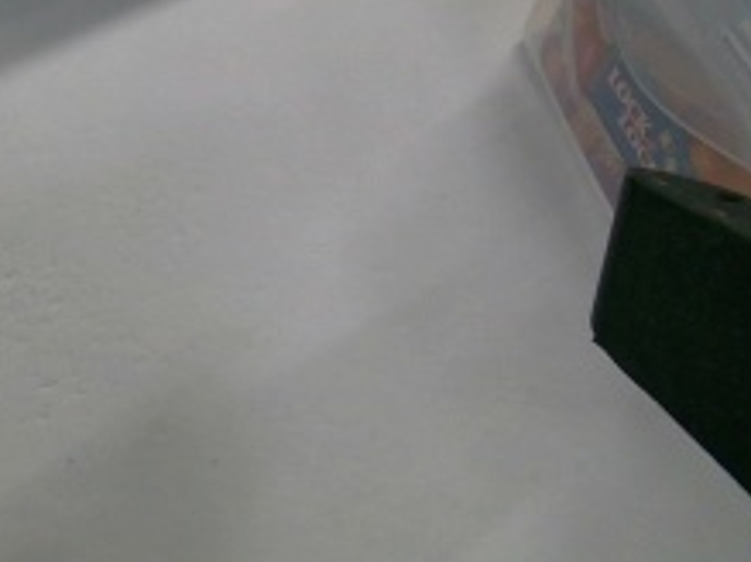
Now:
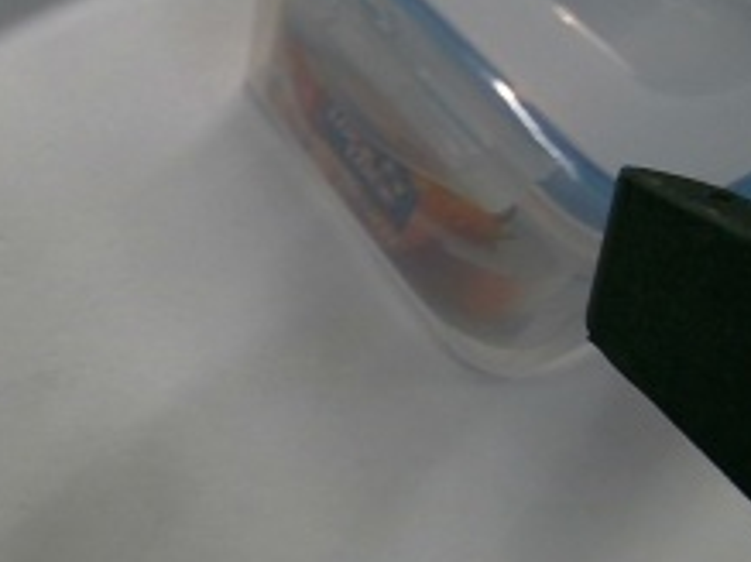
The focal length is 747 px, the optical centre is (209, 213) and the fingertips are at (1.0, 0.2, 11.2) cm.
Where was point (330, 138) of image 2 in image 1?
[603, 104]
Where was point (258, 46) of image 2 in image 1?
out of view
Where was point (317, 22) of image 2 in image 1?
out of view
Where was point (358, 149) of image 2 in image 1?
[633, 116]
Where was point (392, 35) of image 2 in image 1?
out of view
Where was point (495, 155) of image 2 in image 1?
out of view
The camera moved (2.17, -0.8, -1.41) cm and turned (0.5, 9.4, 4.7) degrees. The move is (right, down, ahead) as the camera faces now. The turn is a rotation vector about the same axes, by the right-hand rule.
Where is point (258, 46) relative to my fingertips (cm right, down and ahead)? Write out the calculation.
In image 1: out of view, so can't triangulate
Depth ≈ 20.4 cm
Right of the camera = (x - centre x) × depth / focal length = (258 - 209) × 20.4 / 747 = 1.3 cm
Down from the camera = (y - centre y) × depth / focal length = (46 - 213) × 20.4 / 747 = -4.6 cm
From the fingertips = (right, down, depth) - fingertips = (1.3, -4.6, 20.4) - (1.0, 0.2, 11.2) = (0.3, -4.8, 9.2) cm
Between the fingers? no
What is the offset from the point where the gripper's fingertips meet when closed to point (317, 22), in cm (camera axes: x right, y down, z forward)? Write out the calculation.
In image 1: out of view, so can't triangulate
Depth ≈ 16.5 cm
Right of the camera = (x - centre x) × depth / focal length = (317 - 209) × 16.5 / 747 = 2.4 cm
Down from the camera = (y - centre y) × depth / focal length = (22 - 213) × 16.5 / 747 = -4.2 cm
From the fingertips = (right, down, depth) - fingertips = (2.4, -4.2, 16.5) - (1.0, 0.2, 11.2) = (1.4, -4.4, 5.3) cm
Between the fingers? no
